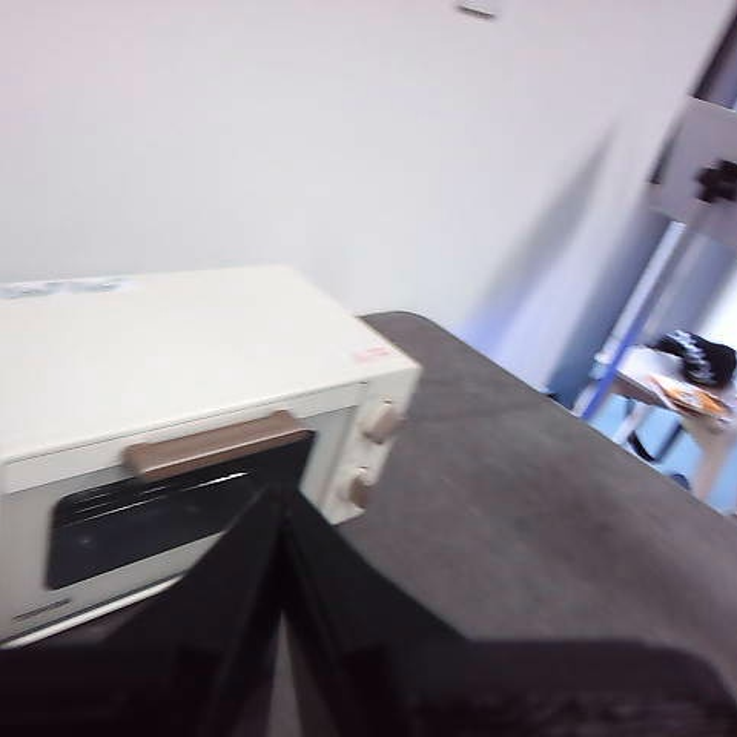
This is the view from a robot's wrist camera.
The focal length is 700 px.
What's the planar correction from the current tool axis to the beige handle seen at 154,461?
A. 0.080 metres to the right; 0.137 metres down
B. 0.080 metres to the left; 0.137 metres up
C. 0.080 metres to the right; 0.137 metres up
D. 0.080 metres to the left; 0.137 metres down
D. 0.080 metres to the left; 0.137 metres down

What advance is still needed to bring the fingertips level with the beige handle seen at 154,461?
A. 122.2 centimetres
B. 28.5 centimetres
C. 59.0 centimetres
B. 28.5 centimetres

